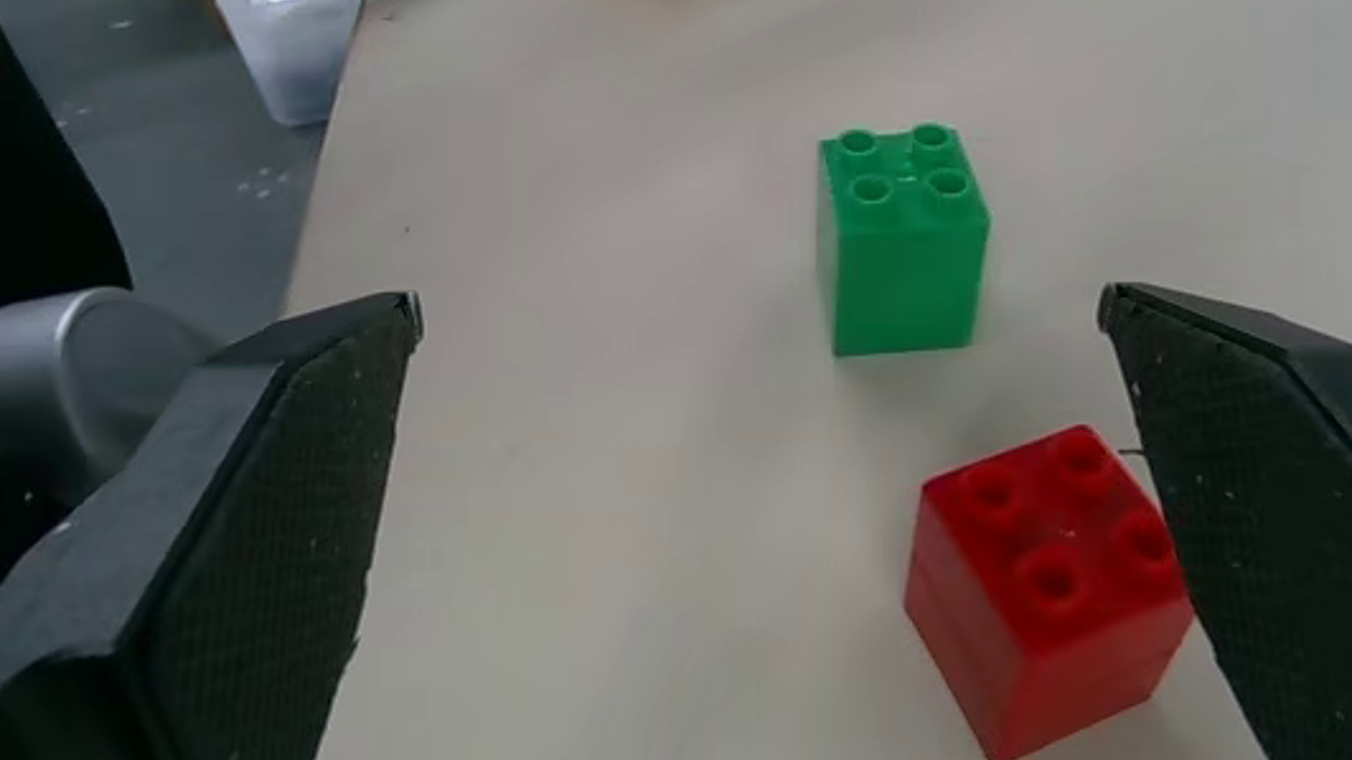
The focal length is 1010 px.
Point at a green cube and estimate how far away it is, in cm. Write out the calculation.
Position in the image: (905, 235)
Edges: (896, 133), (915, 348)
Span in the image = √((915 - 896)² + (348 - 133)²) = 216 px
Real span ≈ 4.7 cm
Depth = focal length · real span / span in the image = 1010 · 4.7 / 216 = 22.0 cm
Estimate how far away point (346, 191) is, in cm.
28.1
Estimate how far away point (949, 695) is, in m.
0.16
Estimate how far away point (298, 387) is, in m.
0.07
